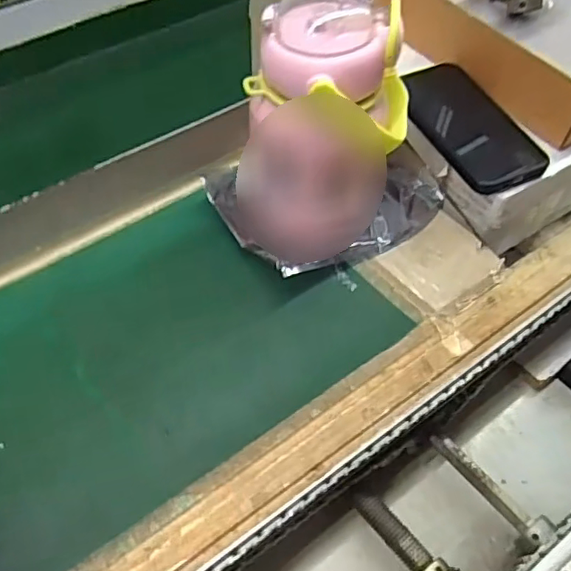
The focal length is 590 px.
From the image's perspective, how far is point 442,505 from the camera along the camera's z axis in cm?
47.9

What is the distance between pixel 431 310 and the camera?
1.511 feet

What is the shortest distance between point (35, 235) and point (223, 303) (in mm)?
150

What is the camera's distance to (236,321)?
464mm

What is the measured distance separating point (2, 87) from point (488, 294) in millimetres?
1650

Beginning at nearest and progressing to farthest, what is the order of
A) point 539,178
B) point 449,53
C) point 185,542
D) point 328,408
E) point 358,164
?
point 185,542
point 328,408
point 358,164
point 539,178
point 449,53

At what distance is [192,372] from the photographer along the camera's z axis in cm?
43.0

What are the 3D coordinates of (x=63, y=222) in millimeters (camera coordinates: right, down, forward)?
(-170, -45, 470)

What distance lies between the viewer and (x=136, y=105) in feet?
6.035

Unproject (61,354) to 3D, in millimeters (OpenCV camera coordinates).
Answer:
(-165, 53, 436)

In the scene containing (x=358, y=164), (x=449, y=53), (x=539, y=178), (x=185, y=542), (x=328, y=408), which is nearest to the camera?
(x=185, y=542)

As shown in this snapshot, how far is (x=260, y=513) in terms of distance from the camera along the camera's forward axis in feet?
1.181

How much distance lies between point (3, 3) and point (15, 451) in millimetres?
1595

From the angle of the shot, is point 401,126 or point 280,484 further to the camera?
point 401,126

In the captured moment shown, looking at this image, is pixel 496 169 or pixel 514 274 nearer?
pixel 514 274

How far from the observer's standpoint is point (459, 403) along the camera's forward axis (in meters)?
0.491

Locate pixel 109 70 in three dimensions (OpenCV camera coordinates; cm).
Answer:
(-49.4, -58.7, 179.6)

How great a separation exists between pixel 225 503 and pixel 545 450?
315mm

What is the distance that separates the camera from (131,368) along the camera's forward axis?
431 mm

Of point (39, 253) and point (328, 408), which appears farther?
point (39, 253)

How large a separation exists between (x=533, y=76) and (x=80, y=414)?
453mm

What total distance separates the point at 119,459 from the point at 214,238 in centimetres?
20.2

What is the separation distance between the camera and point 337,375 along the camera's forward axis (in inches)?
16.73
